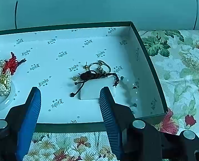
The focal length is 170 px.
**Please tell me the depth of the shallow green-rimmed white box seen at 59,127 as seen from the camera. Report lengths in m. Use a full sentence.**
Along the camera's viewing axis, the shallow green-rimmed white box seen at 59,127 is 0.209 meters out.

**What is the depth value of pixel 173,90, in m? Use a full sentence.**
In this image, the depth of pixel 173,90 is roughly 0.279 meters.

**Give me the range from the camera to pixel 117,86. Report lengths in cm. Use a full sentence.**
From the viewpoint of this photo, pixel 117,86 is 28.1 centimeters away.

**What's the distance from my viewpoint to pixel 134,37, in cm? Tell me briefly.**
From the lens, pixel 134,37 is about 33.2 centimeters away.

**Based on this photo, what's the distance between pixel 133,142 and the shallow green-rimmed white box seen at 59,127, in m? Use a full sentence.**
The actual distance between pixel 133,142 and the shallow green-rimmed white box seen at 59,127 is close to 0.146 meters.

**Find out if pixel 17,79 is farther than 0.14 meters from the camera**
Yes

